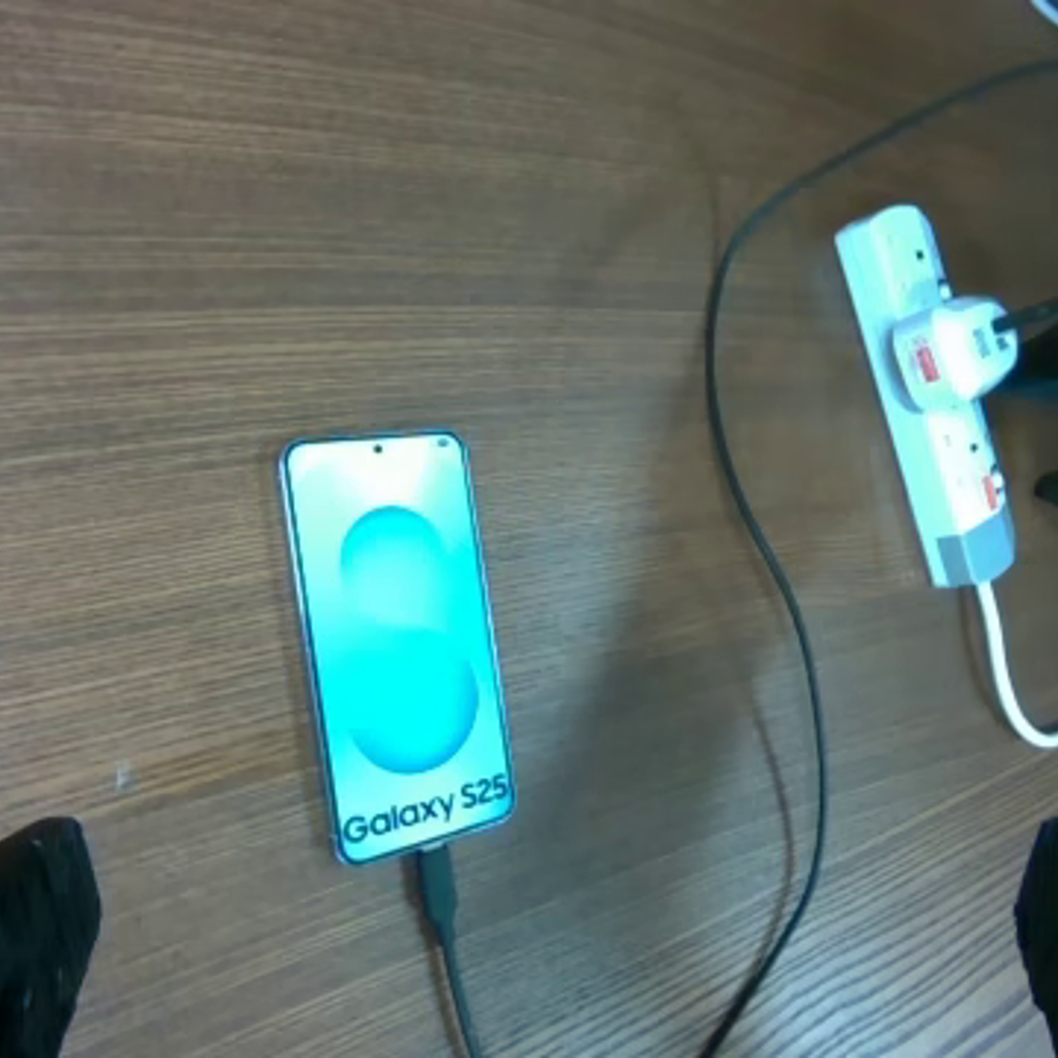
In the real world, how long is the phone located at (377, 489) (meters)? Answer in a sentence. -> I'd put the phone located at (377, 489) at 0.144 m.
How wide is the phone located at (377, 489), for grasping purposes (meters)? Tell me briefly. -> Best guess: 0.068 m.
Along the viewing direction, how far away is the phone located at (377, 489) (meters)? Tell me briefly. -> Estimated at 0.335 m.
